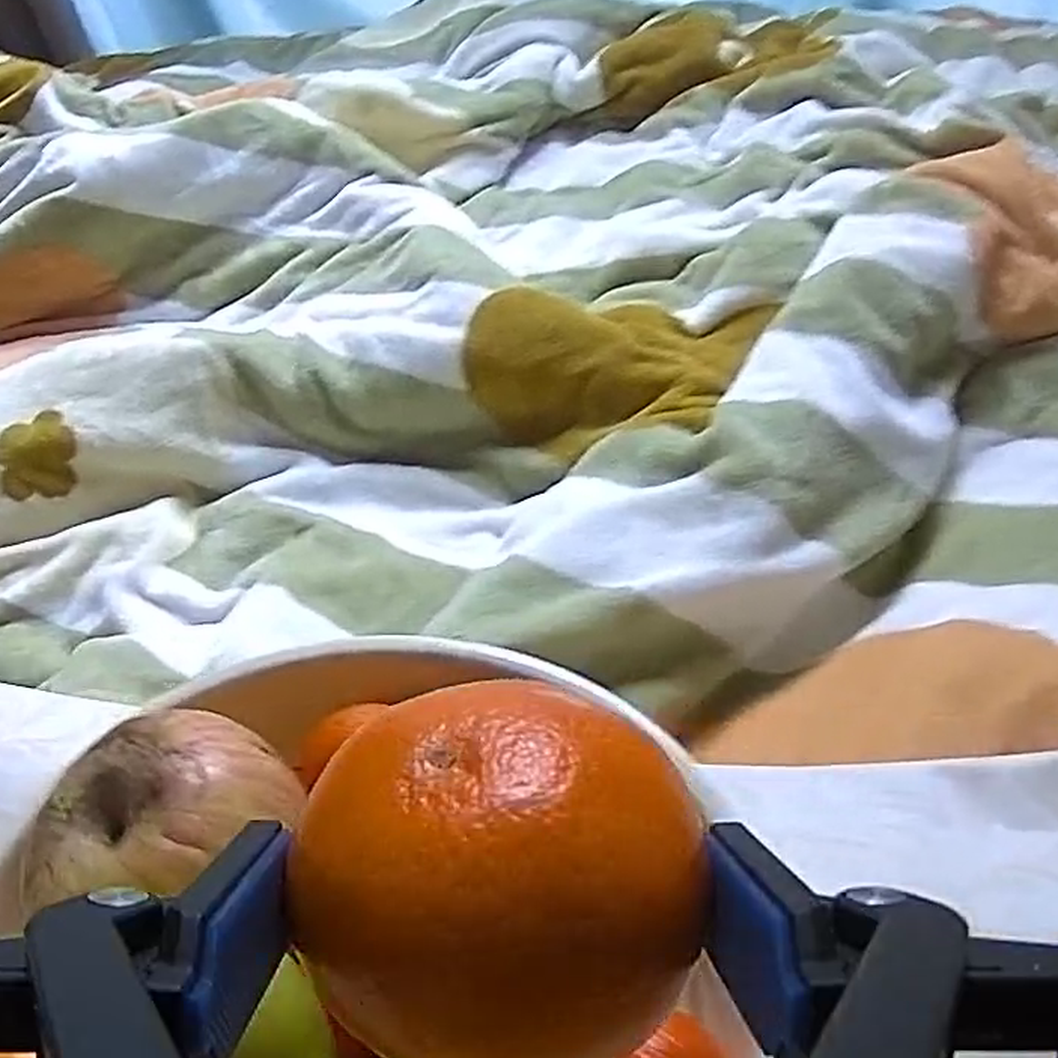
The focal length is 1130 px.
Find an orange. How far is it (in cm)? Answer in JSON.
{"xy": [501, 851], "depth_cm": 11.4}
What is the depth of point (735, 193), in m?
0.780
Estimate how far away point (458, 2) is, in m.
1.056
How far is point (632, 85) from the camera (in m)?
0.910
